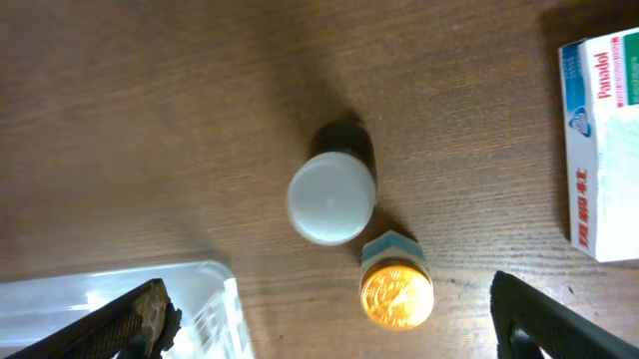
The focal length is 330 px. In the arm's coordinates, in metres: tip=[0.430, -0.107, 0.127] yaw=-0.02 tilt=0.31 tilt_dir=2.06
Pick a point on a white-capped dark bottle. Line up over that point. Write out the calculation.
White-capped dark bottle: at (332, 195)
Spot straight below the gripper: (346, 198)
Offset right in the image ≈ 0.002 m
Offset up in the image ≈ 0.026 m
Image right, in the arm's axes = (cos(yaw), sin(yaw)) = (cos(-0.02), sin(-0.02)) = (1.000, -0.020)
Image up, in the arm's axes = (-sin(yaw), cos(yaw)) = (0.020, 1.000)
Move = offset right * image right + offset up * image up = 0.002 * (1.000, -0.020) + 0.026 * (0.020, 1.000) = (0.003, 0.026) m
Target = tip + move = (0.430, -0.107) + (0.003, 0.026) = (0.433, -0.081) m
Length of the move = sqrt(0.003^2 + 0.026^2) = 0.026 m
Lined up before the move (within 0.02 m)? 0.026 >= 0.02, so no
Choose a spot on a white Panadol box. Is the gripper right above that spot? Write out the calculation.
White Panadol box: at (602, 140)
Spot straight below the gripper: (346, 198)
Offset right in the image ≈ 0.136 m
Offset up in the image ≈ 0.044 m
Image right, in the arm's axes = (cos(yaw), sin(yaw)) = (cos(-0.02), sin(-0.02)) = (1.000, -0.020)
Image up, in the arm's axes = (-sin(yaw), cos(yaw)) = (0.020, 1.000)
Move = offset right * image right + offset up * image up = 0.136 * (1.000, -0.020) + 0.044 * (0.020, 1.000) = (0.137, 0.041) m
Target = tip + move = (0.430, -0.107) + (0.137, 0.041) = (0.567, -0.066) m
Length of the move = sqrt(0.137^2 + 0.041^2) = 0.143 m
Lined up (within 0.02 m)? 0.143 >= 0.02, so no
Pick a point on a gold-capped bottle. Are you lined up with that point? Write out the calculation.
Gold-capped bottle: at (396, 289)
Spot straight below the gripper: (346, 198)
Offset right in the image ≈ 0.032 m
Offset up in the image ≈ -0.039 m
Image right, in the arm's axes = (cos(yaw), sin(yaw)) = (cos(-0.02), sin(-0.02)) = (1.000, -0.020)
Image up, in the arm's axes = (-sin(yaw), cos(yaw)) = (0.020, 1.000)
Move = offset right * image right + offset up * image up = 0.032 * (1.000, -0.020) + (-0.039) * (0.020, 1.000) = (0.031, -0.040) m
Target = tip + move = (0.430, -0.107) + (0.031, -0.040) = (0.461, -0.147) m
Length of the move = sqrt(0.031^2 + (-0.040)^2) = 0.051 m
Lined up (within 0.02 m)? 0.051 >= 0.02, so no
